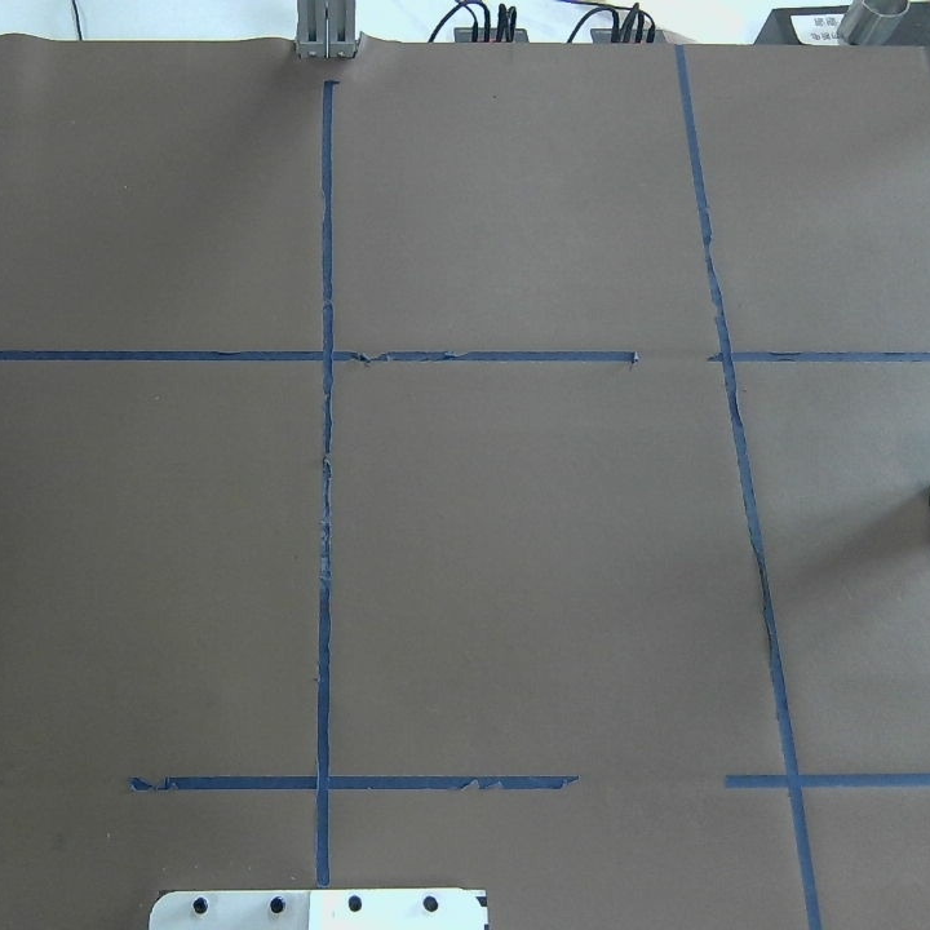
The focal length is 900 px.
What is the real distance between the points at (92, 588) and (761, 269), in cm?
74.6
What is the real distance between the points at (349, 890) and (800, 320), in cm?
70.1
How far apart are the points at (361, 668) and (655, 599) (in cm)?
27.6
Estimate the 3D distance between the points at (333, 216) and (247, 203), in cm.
9.3
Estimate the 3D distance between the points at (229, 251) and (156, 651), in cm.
41.9
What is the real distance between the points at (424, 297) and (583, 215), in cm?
20.4
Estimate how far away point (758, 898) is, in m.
0.73
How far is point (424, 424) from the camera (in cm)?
87.5
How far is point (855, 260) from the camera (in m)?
0.94
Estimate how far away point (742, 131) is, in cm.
100.1
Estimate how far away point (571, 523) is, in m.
0.84
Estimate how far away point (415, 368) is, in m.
0.90
